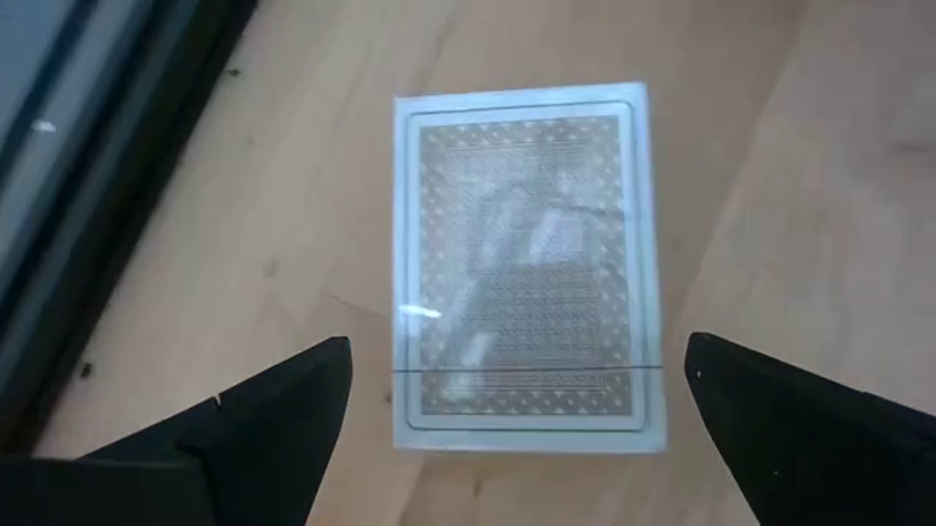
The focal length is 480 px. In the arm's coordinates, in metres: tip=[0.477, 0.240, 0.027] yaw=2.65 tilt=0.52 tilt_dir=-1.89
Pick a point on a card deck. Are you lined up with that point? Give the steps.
Card deck: pixel (522, 263)
Where the gripper would land: (515, 350)
Offset right in the picture ≈ 0.002 m
Offset up in the picture ≈ 0.022 m
Picture right, in the arm's axes = (cos(yaw), sin(yaw)) = (cos(2.65), sin(2.65)) = (-0.882, 0.472)
Picture up, in the arm's axes = (-sin(yaw), cos(yaw)) = (-0.472, -0.882)
Move = offset right * picture right + offset up * picture up = 0.002 * (-0.882, 0.472) + 0.022 * (-0.472, -0.882) = (-0.012, -0.018) m
New position = tip + move = (0.477, 0.240) + (-0.012, -0.018) = (0.465, 0.222) m
Distance to move = sqrt((-0.012)^2 + (-0.018)^2) = 0.022 m
Lined up (within 0.02 m)? 0.022 >= 0.02, so no
